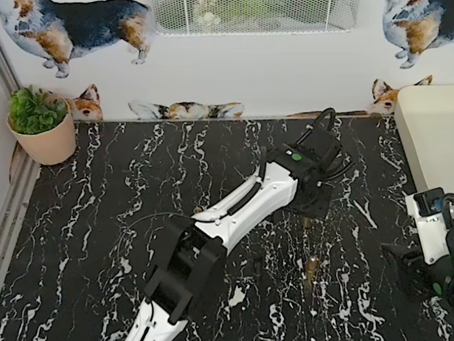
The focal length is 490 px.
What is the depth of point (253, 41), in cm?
111.3
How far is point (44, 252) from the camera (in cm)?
100.9
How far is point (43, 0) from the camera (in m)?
1.012
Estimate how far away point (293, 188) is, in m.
0.739
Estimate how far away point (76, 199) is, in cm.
109.1
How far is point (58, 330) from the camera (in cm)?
90.1
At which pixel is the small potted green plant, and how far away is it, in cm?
(42, 122), 105.2 cm
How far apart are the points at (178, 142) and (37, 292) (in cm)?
46.4
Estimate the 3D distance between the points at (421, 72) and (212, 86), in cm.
51.1
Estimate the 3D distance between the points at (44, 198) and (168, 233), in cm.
58.5
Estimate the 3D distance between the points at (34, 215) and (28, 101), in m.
0.249
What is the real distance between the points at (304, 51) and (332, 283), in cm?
52.1
